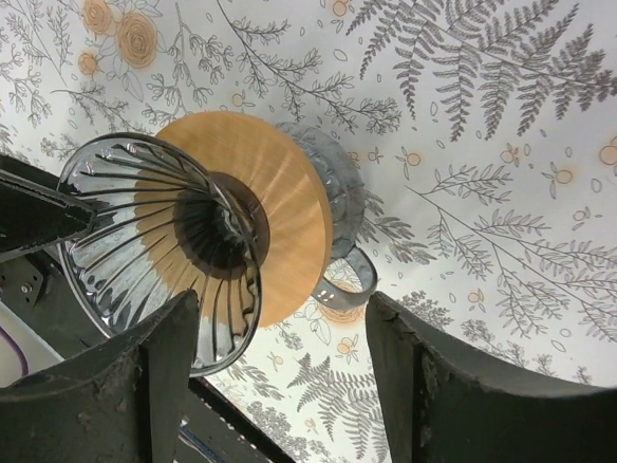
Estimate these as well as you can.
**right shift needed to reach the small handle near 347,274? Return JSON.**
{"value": true}

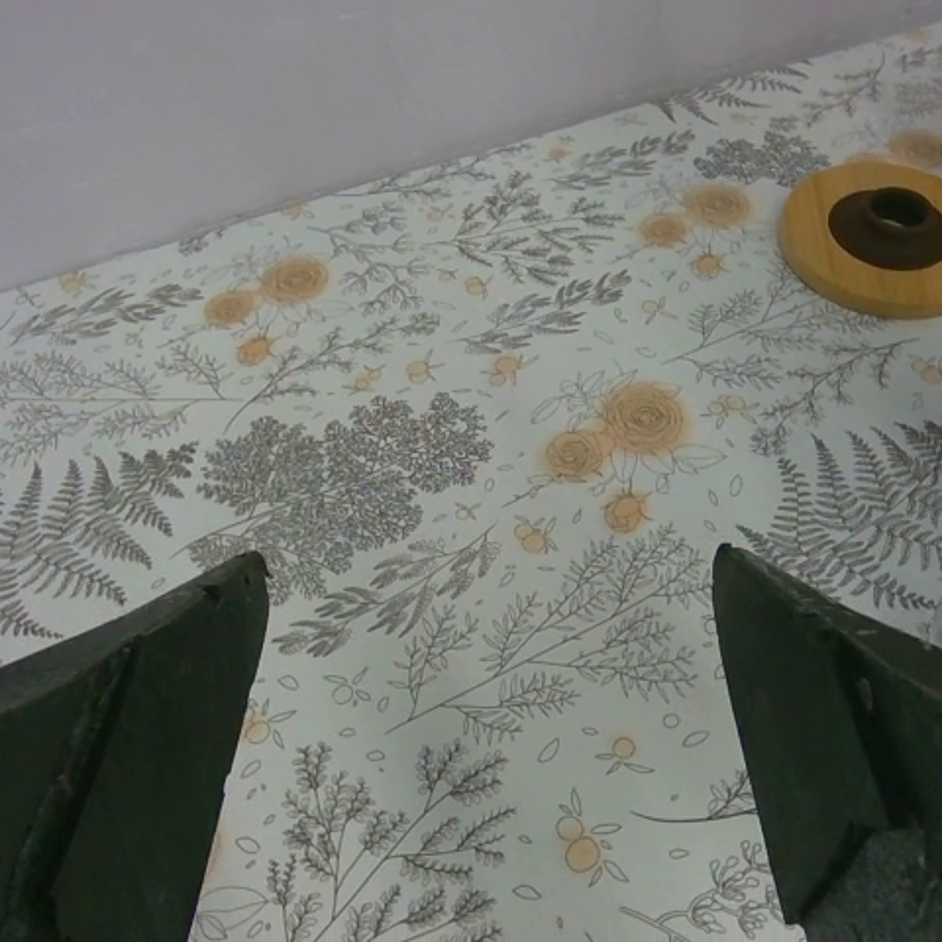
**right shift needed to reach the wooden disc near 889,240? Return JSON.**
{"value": true}

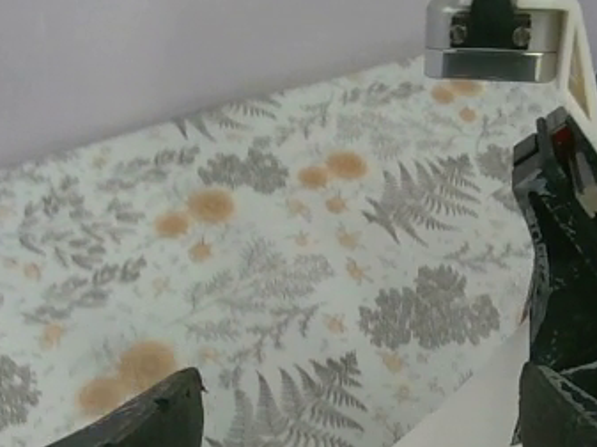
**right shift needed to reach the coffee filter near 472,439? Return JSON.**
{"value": true}

